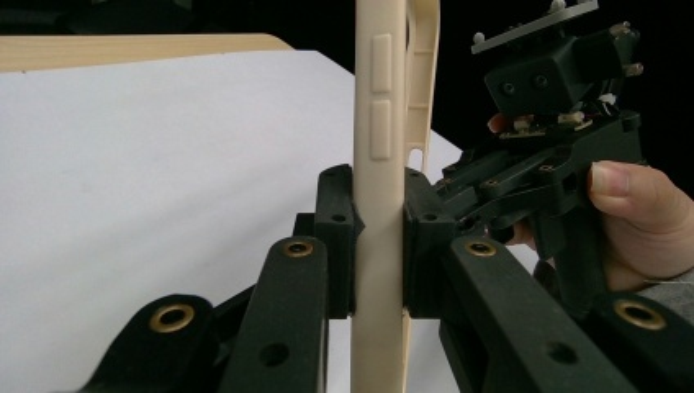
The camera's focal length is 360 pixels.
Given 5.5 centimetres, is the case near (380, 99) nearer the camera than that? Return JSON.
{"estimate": false}
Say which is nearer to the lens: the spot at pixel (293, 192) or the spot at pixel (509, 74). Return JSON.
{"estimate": "spot at pixel (509, 74)"}
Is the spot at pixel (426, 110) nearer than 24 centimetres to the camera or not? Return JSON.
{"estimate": true}
